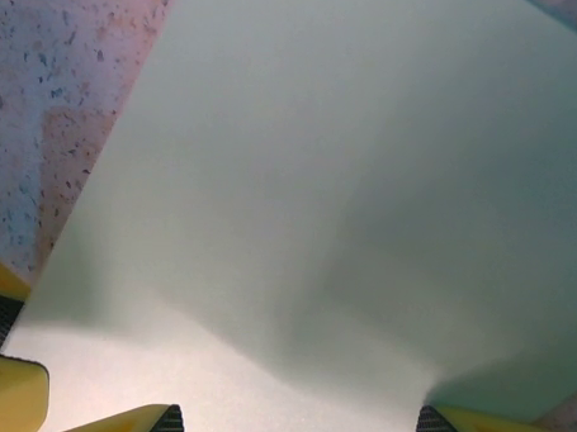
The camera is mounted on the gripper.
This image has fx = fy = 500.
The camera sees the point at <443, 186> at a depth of 79 mm.
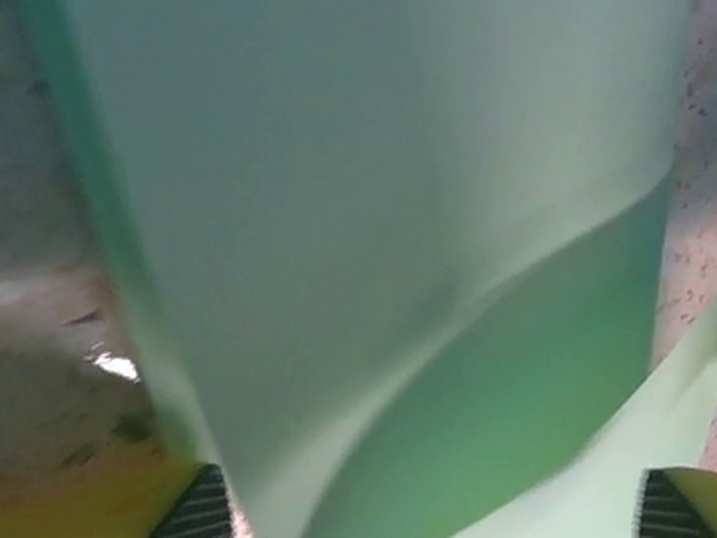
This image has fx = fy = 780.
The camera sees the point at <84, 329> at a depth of 84 mm.
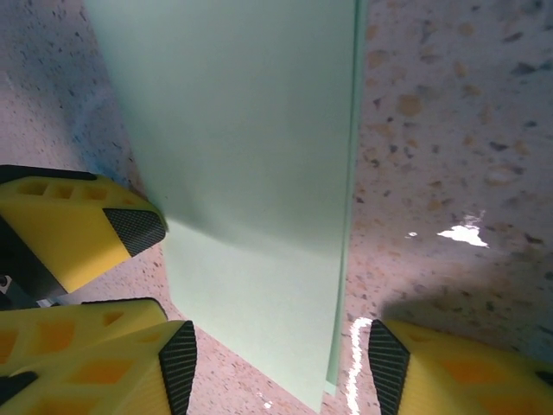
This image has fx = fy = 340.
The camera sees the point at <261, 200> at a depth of 101 mm.
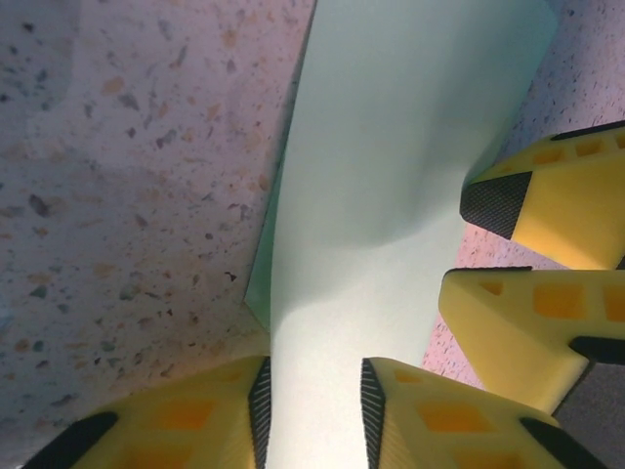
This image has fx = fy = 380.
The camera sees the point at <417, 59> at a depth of 98 mm.
